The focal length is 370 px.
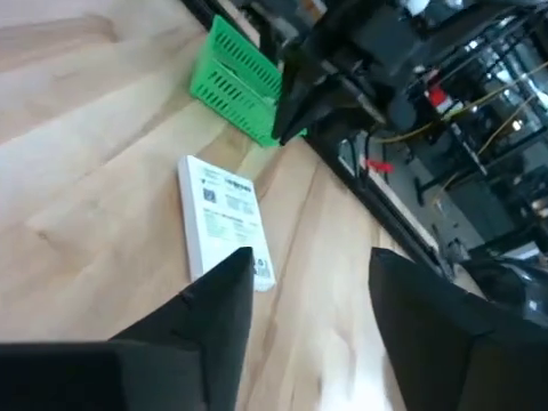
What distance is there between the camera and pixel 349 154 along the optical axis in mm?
621

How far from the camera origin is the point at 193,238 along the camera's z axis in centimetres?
29.5

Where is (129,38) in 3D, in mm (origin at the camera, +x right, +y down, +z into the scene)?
(-153, -177, 396)

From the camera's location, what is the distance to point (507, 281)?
314 millimetres

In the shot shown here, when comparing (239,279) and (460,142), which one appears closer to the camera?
(239,279)

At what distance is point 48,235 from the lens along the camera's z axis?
0.23 meters

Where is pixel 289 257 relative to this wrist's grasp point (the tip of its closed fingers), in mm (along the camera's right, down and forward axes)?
(3, 38, 289)

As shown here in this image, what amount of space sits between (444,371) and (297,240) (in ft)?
1.17

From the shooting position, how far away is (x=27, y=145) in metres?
0.25

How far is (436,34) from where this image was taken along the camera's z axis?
0.29 m

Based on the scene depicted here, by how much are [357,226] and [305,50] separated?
1.081 ft

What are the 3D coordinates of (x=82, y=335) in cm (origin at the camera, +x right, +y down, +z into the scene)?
(-10.8, 7.3, 21.3)

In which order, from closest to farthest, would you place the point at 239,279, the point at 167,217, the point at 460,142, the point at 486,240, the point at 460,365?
the point at 460,365
the point at 239,279
the point at 167,217
the point at 460,142
the point at 486,240

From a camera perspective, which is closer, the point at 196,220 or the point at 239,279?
the point at 239,279

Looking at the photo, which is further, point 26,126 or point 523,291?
point 523,291

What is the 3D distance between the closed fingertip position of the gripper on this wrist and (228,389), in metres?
0.04

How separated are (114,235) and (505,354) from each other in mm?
252

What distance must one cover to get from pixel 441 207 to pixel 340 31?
3907 mm

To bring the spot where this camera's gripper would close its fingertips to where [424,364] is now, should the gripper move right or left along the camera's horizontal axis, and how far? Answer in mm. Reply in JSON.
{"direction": "right", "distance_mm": 17}

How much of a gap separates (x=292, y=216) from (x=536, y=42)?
4.25 m

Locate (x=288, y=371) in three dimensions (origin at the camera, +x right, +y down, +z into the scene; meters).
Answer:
(0.012, 0.138, 0.312)

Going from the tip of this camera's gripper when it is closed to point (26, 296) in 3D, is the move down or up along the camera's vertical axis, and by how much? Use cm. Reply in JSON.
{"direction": "down", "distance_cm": 3.2}

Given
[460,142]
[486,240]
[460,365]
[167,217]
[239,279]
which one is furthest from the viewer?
[486,240]

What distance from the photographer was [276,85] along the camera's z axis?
0.52 meters

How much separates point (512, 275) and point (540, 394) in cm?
32.1

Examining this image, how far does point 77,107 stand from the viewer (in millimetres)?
295

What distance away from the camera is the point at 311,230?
0.46 m
